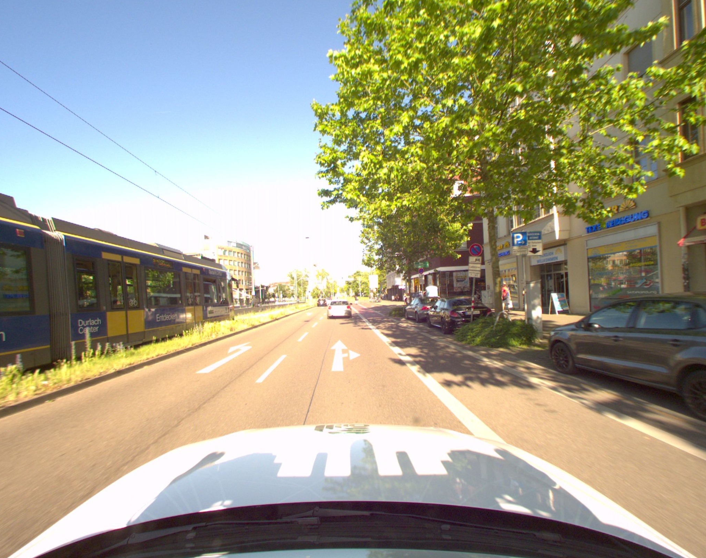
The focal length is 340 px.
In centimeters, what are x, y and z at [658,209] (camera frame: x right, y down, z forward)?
(1074, -238, 1257)

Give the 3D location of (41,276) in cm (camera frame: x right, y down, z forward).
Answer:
(-615, -5, 634)

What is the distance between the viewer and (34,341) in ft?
19.9

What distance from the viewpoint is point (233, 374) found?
6.52 m

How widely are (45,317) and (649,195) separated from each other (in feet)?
60.4

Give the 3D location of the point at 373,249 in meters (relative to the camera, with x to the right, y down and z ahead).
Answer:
(1.60, -2.32, 28.11)

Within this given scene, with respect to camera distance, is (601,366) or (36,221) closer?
(601,366)

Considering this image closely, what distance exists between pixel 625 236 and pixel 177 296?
17283 mm

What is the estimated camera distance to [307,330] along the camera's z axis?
15.1 metres

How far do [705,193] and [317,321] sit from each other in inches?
690

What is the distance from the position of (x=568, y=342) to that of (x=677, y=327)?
1900mm

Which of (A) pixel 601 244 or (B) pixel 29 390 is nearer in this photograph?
(B) pixel 29 390

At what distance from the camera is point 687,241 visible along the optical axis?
11.5 metres

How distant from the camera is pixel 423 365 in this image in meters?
7.30

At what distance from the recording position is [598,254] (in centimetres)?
1540

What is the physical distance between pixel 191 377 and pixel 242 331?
30.1ft

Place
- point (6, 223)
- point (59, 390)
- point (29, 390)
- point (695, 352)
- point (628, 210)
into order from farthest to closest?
point (628, 210), point (6, 223), point (59, 390), point (29, 390), point (695, 352)

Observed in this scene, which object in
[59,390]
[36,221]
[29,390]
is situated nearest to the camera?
[29,390]

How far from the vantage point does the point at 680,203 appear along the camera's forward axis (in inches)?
436

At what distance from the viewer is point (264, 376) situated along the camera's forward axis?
251 inches

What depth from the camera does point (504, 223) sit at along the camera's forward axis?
24.0 m

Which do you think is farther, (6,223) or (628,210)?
(628,210)

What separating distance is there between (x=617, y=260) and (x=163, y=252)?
19.2 m
